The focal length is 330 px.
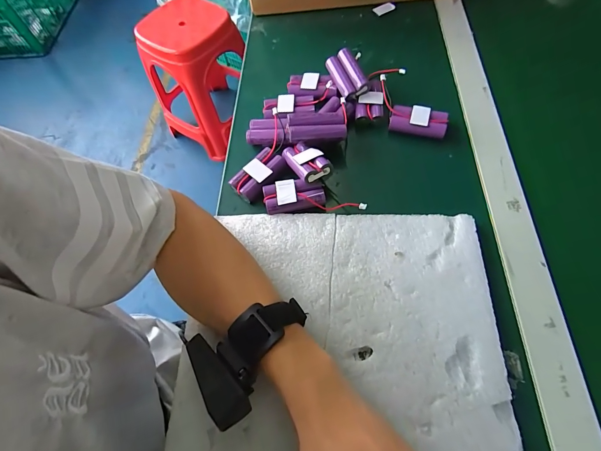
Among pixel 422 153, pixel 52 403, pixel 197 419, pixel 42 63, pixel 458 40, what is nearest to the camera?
pixel 52 403

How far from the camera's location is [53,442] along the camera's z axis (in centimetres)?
18.6

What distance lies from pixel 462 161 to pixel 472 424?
27.0 centimetres

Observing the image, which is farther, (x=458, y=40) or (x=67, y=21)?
(x=67, y=21)

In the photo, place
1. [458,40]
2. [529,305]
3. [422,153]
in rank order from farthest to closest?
1. [458,40]
2. [422,153]
3. [529,305]

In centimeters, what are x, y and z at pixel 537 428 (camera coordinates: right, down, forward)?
(18.7, 16.0, 25.7)

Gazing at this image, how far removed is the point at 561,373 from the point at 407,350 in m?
0.128

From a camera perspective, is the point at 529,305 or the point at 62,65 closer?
the point at 529,305

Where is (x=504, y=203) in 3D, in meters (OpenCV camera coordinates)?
(0.222, -0.024, 0.353)

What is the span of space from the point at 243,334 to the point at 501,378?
21.5cm

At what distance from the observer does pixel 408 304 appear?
301 mm

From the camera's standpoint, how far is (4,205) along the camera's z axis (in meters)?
0.178

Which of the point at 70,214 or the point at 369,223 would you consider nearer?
the point at 70,214

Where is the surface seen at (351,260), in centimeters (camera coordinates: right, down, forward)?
(5.0, 3.5, 32.4)

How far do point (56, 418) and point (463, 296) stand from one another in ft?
1.035

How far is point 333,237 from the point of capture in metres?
0.336

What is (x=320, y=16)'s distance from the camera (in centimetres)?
53.3

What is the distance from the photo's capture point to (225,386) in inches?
9.64

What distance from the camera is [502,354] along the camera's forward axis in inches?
11.07

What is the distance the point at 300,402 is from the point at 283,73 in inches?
17.21

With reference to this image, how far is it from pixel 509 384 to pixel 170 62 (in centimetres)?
116.0

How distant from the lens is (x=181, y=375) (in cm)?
29.0

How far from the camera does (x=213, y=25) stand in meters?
1.023
